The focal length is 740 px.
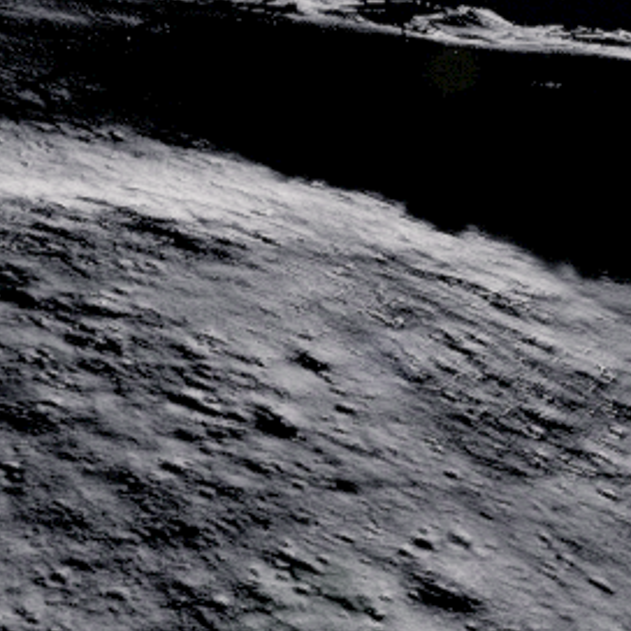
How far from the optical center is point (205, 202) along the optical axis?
104ft

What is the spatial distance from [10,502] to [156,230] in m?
14.0

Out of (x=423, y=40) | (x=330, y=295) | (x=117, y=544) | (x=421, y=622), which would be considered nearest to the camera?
(x=421, y=622)

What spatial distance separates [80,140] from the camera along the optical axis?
128 feet

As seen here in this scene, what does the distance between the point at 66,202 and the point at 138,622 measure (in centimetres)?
1976

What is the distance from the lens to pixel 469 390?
20.3m

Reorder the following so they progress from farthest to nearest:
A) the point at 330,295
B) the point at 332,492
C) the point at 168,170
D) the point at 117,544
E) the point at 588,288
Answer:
the point at 168,170 > the point at 588,288 > the point at 330,295 > the point at 332,492 > the point at 117,544

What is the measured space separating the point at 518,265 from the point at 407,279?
656cm

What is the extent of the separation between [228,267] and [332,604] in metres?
13.5

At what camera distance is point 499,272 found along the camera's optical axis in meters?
29.2

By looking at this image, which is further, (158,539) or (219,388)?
(219,388)

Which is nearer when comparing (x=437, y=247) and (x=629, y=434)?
(x=629, y=434)

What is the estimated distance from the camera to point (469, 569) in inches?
577

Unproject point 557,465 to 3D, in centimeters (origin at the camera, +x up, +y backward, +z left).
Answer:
(-350, -1792, -591)

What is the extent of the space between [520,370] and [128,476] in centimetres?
1143

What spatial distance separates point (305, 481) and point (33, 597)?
17.2 ft

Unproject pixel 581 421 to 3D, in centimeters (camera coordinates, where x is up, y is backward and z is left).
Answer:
(-277, -1990, -726)

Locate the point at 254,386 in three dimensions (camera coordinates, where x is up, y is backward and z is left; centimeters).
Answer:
(-158, -1916, 135)

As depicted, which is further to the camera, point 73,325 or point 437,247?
point 437,247

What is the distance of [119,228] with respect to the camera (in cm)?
2729

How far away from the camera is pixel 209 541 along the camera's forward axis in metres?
14.6

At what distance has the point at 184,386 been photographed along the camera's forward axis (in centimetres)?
1880

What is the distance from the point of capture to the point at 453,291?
2643cm
